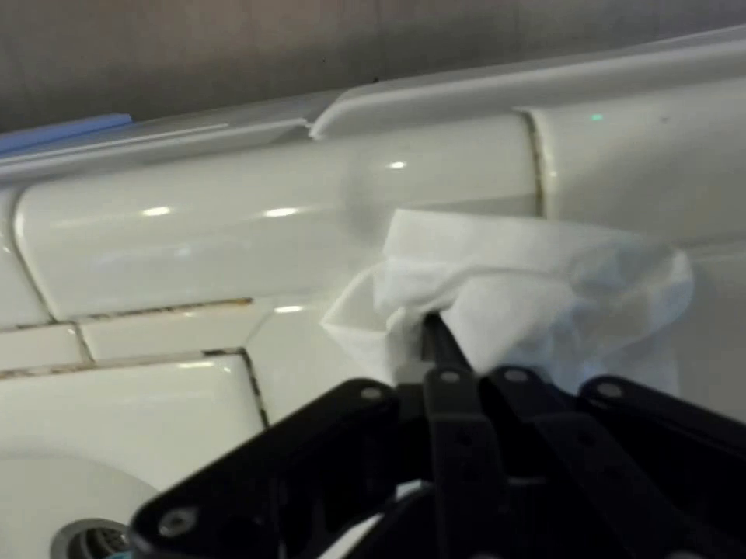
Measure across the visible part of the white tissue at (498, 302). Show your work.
True size ≈ 9.4 cm
Endpoints: (343, 293), (680, 314)
Size in the image = √((680 - 343)² + (314 - 293)²) = 338 px
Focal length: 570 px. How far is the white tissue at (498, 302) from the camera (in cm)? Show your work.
Depth = focal length · true size / size in the image = 570 · 9.4 / 338 = 15.9 cm
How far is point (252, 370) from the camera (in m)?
0.189
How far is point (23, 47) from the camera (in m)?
1.067
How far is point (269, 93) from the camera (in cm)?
105.4
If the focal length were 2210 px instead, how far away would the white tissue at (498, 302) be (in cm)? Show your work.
Depth = focal length · true size / size in the image = 2210 · 9.4 / 338 = 61.5 cm
